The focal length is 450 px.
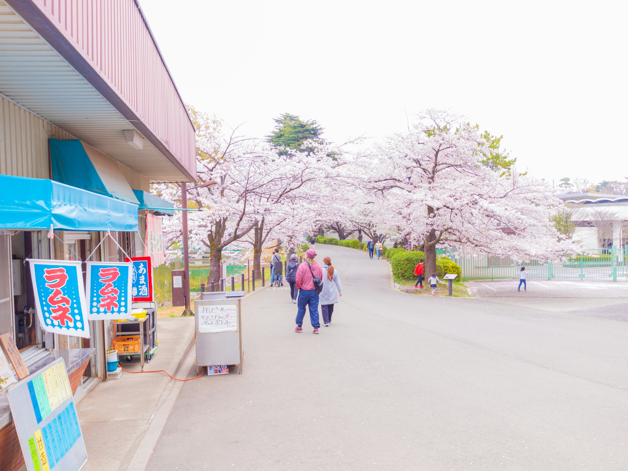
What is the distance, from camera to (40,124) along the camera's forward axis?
5333 mm

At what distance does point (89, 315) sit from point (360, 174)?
61.3 feet

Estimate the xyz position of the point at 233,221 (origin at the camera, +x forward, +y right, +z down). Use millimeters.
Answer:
(21991, -3879, -678)

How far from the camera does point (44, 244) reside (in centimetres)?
532

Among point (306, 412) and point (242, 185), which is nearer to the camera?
point (306, 412)

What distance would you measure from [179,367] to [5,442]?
403 cm

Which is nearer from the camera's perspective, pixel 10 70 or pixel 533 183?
pixel 10 70

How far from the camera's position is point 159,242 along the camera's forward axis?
9.43m

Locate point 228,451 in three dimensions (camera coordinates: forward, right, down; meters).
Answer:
(4.46, -0.84, 2.12)

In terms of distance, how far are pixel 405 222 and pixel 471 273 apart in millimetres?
6402

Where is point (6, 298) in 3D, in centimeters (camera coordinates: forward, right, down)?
(459, -308, 63)

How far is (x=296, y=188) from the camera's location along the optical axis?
2035 cm

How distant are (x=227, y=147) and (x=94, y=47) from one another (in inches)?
646

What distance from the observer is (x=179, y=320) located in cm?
1169

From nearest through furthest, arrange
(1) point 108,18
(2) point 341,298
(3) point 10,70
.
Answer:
(3) point 10,70, (1) point 108,18, (2) point 341,298

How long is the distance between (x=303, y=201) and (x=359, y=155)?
5303 millimetres

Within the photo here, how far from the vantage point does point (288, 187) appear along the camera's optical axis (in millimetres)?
21425

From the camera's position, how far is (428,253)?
21.0 meters

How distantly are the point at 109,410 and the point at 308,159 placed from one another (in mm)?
16376

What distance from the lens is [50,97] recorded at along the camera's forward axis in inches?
184

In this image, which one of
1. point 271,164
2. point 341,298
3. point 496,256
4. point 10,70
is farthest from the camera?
point 496,256

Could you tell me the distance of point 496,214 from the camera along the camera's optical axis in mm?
17920
